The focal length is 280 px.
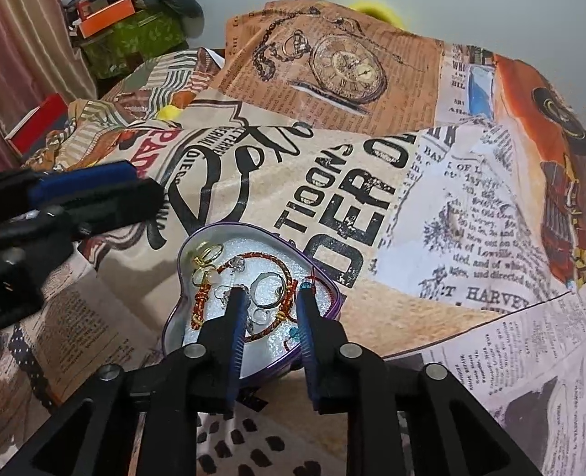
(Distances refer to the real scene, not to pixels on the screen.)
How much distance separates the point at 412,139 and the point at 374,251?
126mm

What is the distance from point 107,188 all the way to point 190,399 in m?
0.08

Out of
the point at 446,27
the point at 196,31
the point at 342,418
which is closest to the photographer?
the point at 342,418

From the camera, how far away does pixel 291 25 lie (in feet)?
1.22

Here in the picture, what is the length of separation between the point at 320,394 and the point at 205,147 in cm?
23.6

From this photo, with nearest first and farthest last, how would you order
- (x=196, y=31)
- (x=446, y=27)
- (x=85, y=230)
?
(x=85, y=230)
(x=446, y=27)
(x=196, y=31)

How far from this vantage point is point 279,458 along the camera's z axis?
10.2 cm

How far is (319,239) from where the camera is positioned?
199 mm

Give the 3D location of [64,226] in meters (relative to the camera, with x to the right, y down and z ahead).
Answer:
(-0.074, -0.003, 0.070)

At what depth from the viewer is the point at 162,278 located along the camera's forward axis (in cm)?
19.5

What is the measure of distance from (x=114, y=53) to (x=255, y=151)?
1411mm

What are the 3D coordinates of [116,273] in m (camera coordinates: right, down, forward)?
(-0.138, 0.029, 0.189)

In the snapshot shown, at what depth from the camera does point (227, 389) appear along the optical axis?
6.8 cm

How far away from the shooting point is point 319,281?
6.29 inches

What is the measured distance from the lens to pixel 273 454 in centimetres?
10.4

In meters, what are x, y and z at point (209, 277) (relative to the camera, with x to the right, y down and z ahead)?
(-0.052, 0.025, 0.169)

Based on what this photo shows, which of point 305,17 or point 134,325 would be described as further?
point 305,17

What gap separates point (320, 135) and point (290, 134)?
0.04 metres

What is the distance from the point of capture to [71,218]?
76 mm

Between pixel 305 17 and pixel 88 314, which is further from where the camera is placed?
pixel 305 17

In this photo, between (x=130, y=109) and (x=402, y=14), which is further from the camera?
(x=402, y=14)

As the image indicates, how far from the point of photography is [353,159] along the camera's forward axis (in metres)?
0.23

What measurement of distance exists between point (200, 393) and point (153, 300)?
14.3cm
